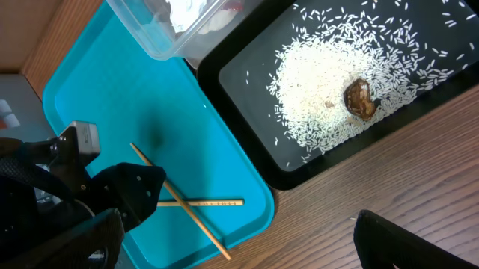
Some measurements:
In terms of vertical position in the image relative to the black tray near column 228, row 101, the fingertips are further down.
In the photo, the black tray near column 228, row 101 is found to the left of the gripper.
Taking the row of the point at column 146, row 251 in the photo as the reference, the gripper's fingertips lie above it.
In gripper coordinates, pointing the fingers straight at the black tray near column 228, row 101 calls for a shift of 1in left and 1in down.
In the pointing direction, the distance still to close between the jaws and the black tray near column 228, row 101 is 10in.
